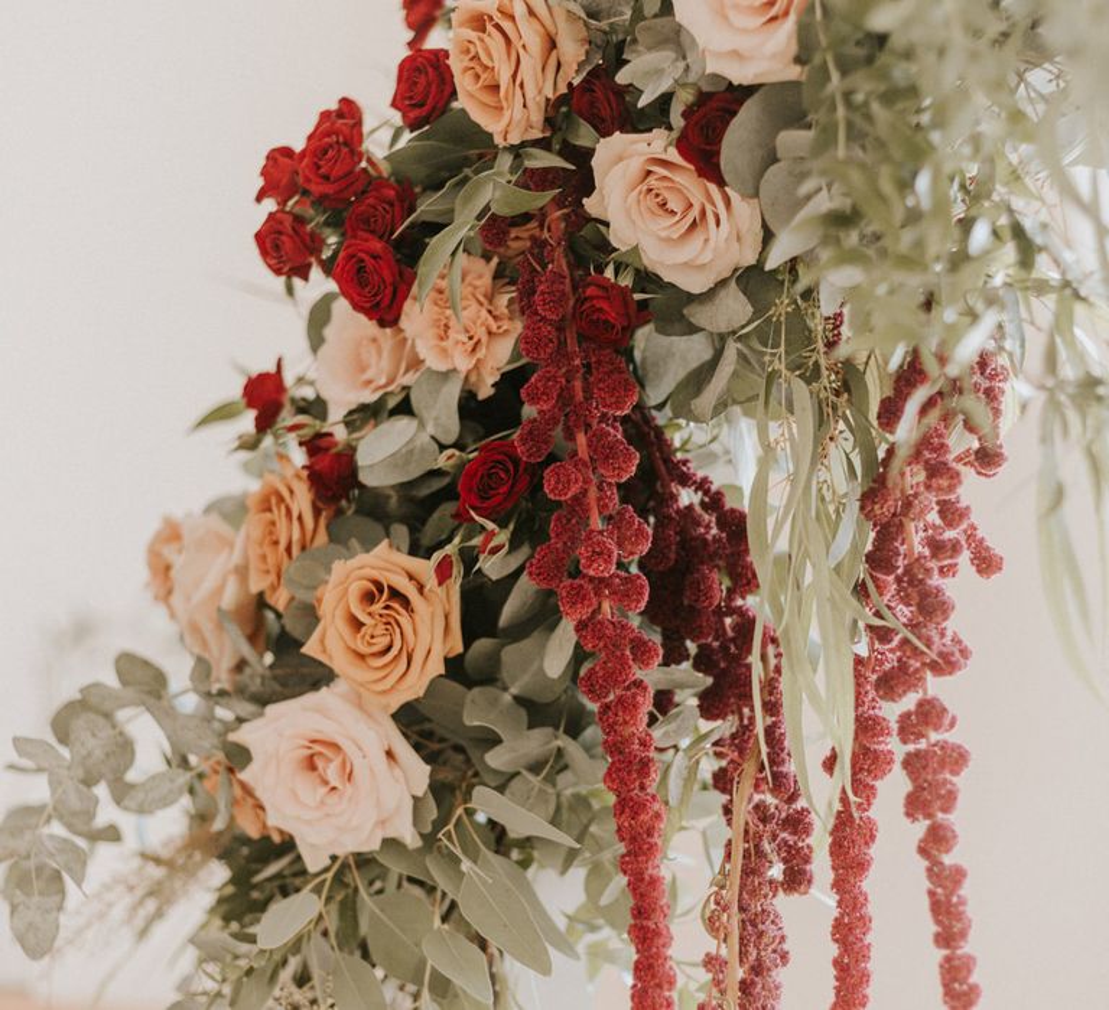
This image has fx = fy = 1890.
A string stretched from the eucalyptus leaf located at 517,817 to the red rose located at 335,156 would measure 14 inches.
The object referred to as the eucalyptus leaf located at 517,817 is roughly 2 inches long.
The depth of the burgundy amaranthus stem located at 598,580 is 35 inches.
